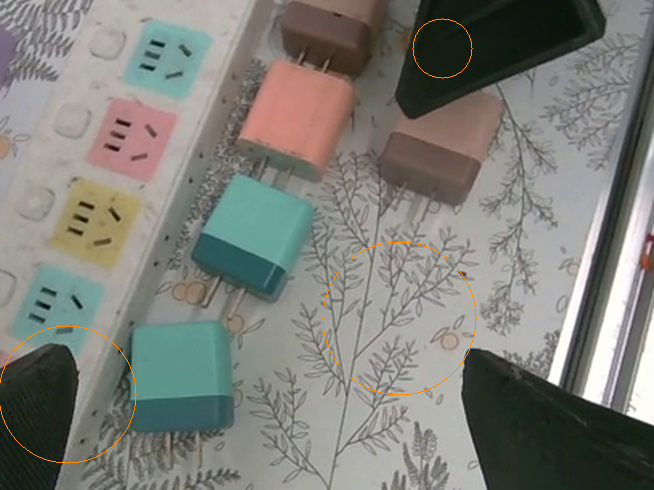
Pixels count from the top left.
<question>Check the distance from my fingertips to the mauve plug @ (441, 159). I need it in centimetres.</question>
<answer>16.0 centimeters</answer>
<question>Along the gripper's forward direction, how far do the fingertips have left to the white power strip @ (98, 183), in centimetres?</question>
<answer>13.3 centimeters</answer>
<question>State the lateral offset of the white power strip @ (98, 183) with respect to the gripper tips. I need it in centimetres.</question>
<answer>left: 7.6 centimeters</answer>
